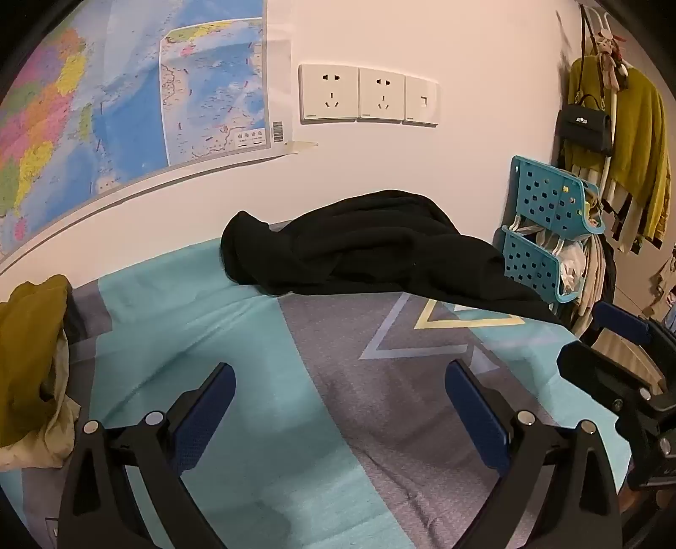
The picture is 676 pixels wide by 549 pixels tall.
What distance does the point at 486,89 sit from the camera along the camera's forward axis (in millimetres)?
376

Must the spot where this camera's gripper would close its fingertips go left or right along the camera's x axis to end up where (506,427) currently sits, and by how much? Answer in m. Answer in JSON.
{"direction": "right", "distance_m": 0.045}

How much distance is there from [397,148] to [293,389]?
16.62 inches

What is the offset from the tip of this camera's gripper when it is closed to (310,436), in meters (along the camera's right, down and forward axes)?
(-0.021, 0.073, 0.038)

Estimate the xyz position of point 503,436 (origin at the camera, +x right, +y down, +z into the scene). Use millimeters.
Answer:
(43, 38, 49)

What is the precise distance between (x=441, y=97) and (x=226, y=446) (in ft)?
1.965

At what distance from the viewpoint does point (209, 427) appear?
0.270 feet

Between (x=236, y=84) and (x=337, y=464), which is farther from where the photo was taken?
(x=236, y=84)

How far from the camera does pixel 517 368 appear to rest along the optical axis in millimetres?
205

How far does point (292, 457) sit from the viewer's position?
0.154m

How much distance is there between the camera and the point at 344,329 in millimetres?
261

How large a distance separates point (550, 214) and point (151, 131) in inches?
32.91

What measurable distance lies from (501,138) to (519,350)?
55.1 cm

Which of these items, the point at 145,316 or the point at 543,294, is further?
the point at 543,294

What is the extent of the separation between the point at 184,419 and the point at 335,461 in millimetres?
124

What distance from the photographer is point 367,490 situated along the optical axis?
134mm

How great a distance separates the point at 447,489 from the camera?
12.7cm

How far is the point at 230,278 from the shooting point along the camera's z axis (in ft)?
1.095

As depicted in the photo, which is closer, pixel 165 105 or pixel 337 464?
pixel 337 464

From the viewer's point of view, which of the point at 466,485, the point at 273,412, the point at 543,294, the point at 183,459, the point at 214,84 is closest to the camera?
the point at 183,459

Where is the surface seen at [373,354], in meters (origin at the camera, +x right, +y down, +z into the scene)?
(0.032, 0.059, 0.234)

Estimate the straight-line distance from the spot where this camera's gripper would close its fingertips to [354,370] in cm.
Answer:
9.7

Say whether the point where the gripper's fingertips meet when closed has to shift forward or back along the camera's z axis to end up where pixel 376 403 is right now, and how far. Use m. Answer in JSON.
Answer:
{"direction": "forward", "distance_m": 0.063}

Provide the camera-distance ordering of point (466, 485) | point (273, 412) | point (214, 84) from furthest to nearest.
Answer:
1. point (214, 84)
2. point (273, 412)
3. point (466, 485)

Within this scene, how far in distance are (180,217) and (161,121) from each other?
157mm

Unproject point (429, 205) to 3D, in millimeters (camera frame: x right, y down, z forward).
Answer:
(128, -122, 342)

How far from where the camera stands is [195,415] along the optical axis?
74 millimetres
